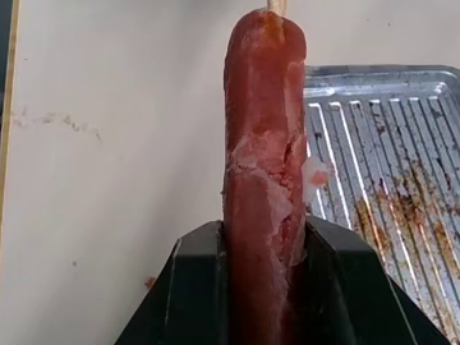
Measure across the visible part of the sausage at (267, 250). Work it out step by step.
Physical size ≈ 1.2 cm
Opposite edges: (228, 252), (304, 250)
Size in pixels = √((304 - 228)² + (252 - 250)²) = 76 px
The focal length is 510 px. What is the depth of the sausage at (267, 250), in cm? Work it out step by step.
Depth = focal length · physical size / size in pixels = 510 · 1.2 / 76 = 8.1 cm
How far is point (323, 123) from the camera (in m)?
0.281
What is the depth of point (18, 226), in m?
0.247
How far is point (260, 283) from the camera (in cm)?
8.0
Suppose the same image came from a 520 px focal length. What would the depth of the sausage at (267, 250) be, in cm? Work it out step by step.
Depth = focal length · physical size / size in pixels = 520 · 1.2 / 76 = 8.2 cm
